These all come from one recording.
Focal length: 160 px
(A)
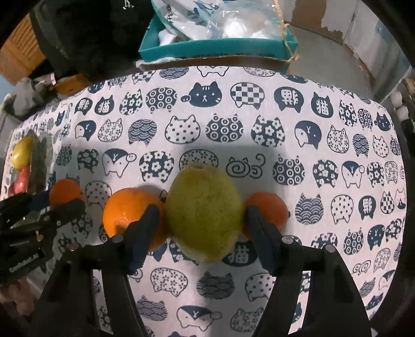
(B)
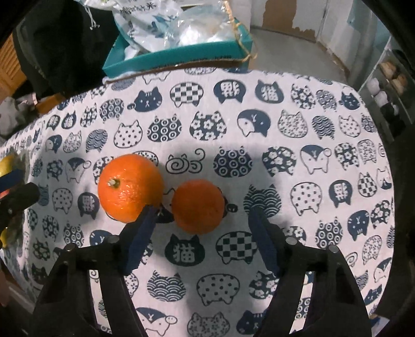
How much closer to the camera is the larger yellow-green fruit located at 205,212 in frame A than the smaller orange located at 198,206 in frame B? 0.9 inches.
